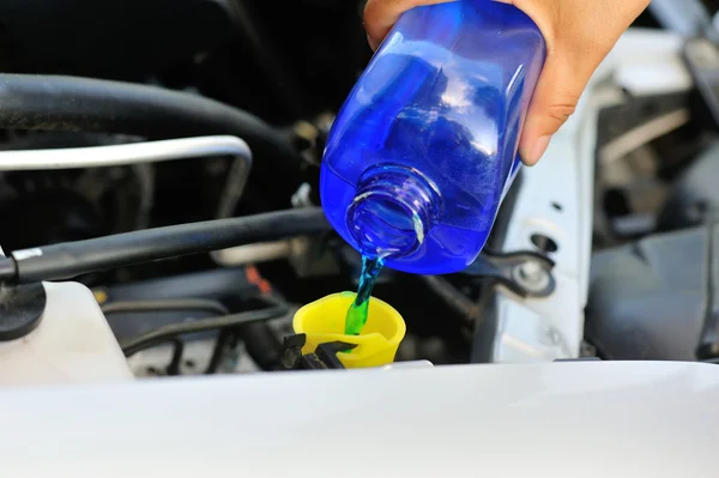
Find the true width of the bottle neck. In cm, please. 3.6
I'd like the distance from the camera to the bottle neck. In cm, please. 56.1
